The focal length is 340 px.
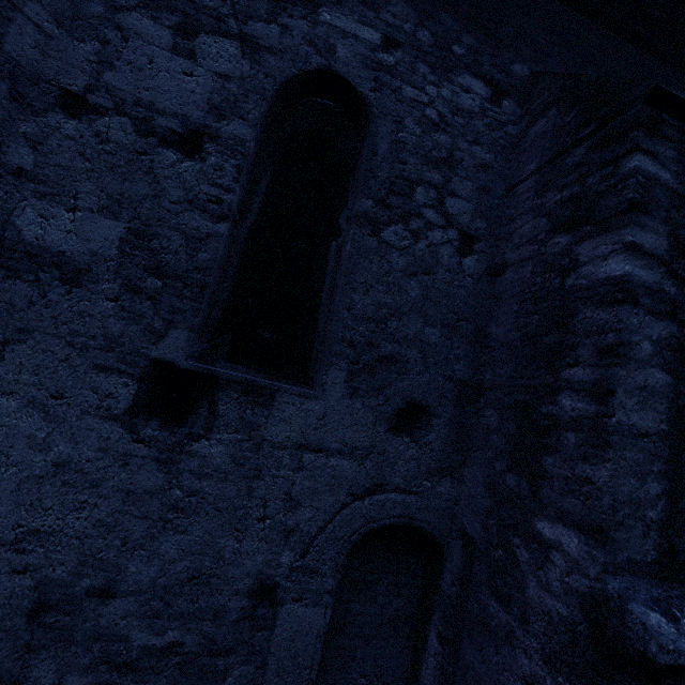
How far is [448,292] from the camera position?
2980 millimetres

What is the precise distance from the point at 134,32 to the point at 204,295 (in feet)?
6.53

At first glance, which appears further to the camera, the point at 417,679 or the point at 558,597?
the point at 417,679

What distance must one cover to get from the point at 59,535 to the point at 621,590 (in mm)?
3183

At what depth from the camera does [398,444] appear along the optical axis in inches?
110

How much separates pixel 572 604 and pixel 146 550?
101 inches

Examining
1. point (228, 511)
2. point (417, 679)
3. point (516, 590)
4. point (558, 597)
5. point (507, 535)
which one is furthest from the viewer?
point (417, 679)

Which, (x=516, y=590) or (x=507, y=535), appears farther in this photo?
(x=507, y=535)

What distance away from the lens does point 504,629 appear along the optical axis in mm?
2100

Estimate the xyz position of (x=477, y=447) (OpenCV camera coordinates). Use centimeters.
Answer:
(108, 84, 274)

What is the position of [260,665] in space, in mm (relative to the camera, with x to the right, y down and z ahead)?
(-582, 2293, 2434)

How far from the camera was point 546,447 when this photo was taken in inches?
84.0

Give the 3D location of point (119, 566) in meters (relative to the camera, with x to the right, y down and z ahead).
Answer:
(-1.48, 1.48, 2.27)

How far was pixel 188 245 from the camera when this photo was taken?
2498mm

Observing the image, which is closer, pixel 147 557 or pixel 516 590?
pixel 516 590

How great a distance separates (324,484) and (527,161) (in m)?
3.19

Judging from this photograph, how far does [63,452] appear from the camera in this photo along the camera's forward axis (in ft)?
7.33

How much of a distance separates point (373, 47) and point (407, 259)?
1.86 m

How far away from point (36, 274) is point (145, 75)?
1625 mm

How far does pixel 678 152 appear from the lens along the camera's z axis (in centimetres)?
209

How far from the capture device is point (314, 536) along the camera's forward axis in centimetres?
258

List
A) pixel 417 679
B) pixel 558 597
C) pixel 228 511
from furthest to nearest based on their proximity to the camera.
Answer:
pixel 417 679
pixel 228 511
pixel 558 597

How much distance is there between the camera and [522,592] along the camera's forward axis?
6.72 feet
